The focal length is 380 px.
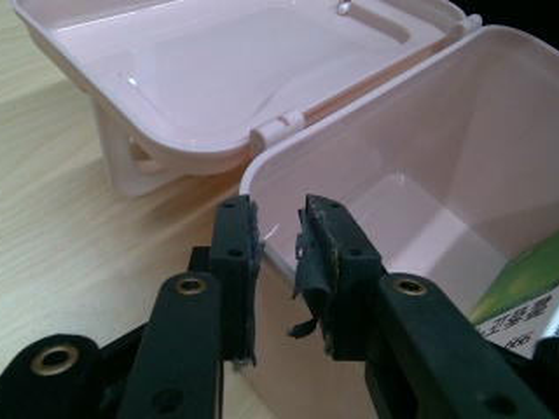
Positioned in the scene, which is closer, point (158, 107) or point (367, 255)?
point (367, 255)

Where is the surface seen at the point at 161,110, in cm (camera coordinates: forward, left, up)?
(16.8, 5.4, 4.5)

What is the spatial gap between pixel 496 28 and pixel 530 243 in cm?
14.7

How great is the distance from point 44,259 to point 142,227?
5.9cm

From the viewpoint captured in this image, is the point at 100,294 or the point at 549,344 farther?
the point at 100,294

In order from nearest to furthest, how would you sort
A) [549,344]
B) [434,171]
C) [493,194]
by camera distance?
1. [549,344]
2. [493,194]
3. [434,171]

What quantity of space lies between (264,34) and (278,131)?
135 millimetres

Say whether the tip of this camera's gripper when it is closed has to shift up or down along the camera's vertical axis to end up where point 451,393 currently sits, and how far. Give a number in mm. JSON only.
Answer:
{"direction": "down", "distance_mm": 16}

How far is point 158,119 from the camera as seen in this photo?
0.478ft

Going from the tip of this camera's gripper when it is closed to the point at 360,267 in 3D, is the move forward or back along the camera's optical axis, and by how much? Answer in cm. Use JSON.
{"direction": "back", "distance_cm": 3.4}

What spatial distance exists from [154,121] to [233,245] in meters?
0.081

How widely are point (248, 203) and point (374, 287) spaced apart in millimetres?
40

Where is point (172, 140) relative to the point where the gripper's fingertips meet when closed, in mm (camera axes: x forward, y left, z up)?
(16, 37, 32)

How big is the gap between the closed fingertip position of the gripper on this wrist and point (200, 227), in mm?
145

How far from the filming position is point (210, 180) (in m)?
0.272

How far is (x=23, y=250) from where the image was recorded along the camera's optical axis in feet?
0.686

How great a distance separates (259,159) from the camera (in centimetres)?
11.0

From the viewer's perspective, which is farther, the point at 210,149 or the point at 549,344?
the point at 210,149

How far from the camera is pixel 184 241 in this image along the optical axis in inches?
9.43

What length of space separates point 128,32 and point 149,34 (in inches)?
0.46

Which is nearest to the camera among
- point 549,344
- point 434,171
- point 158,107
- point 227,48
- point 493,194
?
point 549,344

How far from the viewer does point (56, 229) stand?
0.221m

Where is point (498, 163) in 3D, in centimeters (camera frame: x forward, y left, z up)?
(26.5, -14.5, 3.1)

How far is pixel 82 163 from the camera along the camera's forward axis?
25.2 centimetres

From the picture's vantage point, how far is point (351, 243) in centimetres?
8.5

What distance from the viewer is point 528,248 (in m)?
0.281

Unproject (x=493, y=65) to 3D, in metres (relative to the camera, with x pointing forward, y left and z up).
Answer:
(0.234, -0.125, 0.085)
